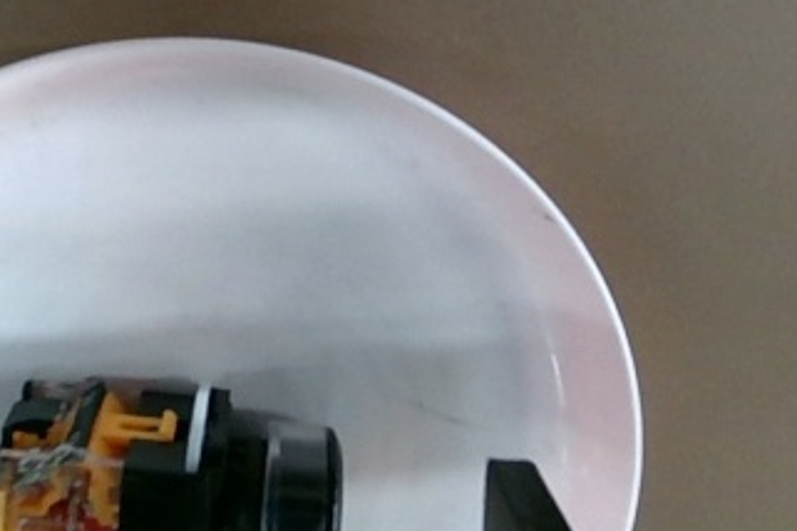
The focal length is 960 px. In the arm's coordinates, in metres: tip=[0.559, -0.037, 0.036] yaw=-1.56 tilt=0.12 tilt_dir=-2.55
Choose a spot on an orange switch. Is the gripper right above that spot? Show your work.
Orange switch: pixel (165, 492)
Where the gripper would land: (209, 400)
Gap right in the picture ≈ -0.008 m
Gap up in the picture ≈ -0.010 m
Picture right, in the arm's axes = (cos(yaw), sin(yaw)) = (cos(-1.56), sin(-1.56)) = (0.011, -1.000)
Picture up, in the arm's axes = (-sin(yaw), cos(yaw)) = (1.000, 0.011)
Move = gap right × picture right + gap up × picture up = -0.008 × (0.011, -1.000) + (-0.010) × (1.000, 0.011) = (-0.010, 0.008) m
Target = tip + move = (0.559, -0.037) + (-0.010, 0.008) = (0.549, -0.029) m
Length of the move = √((-0.010)² + 0.008²) = 0.013 m
Lined up (within 0.02 m)? 0.013 < 0.02, so yes
